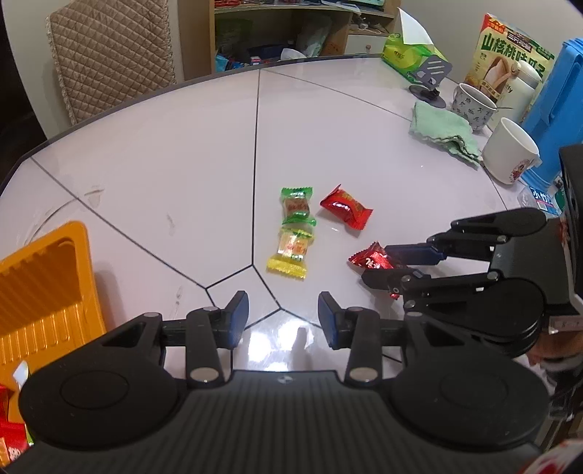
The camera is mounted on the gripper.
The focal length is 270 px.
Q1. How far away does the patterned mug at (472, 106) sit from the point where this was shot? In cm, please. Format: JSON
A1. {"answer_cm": 37.0}

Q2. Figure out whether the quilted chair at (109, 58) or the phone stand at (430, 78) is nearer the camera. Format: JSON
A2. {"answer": "phone stand"}

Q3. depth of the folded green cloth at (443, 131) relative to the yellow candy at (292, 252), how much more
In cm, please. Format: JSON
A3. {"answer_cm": 12.1}

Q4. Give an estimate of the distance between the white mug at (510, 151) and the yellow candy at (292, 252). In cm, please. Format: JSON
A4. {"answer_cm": 36.4}

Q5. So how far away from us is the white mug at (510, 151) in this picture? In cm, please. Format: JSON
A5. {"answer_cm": 28.8}

